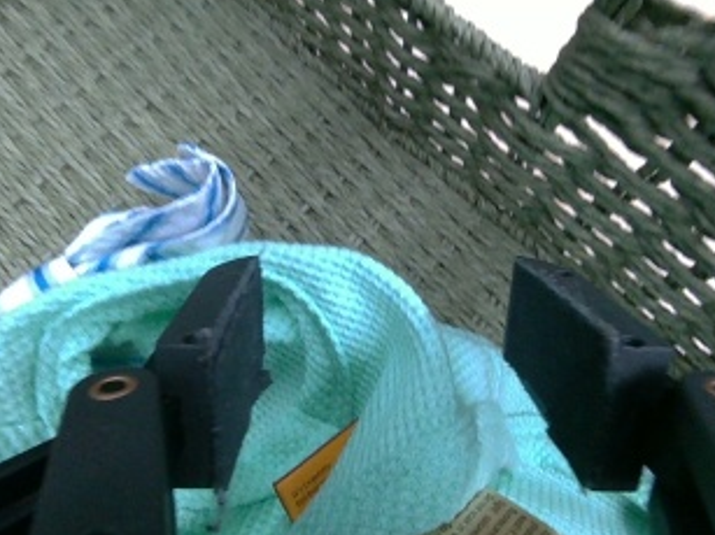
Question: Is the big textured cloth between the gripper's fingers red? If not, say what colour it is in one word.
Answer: Turquoise

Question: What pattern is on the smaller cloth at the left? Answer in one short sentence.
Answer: It has blue and white stripes.

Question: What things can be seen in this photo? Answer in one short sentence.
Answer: A turquoise cloth with tags, a blue and white cloth, a woven basket and black gripper fingers are in view.

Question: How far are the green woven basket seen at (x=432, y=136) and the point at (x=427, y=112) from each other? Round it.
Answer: 1 cm

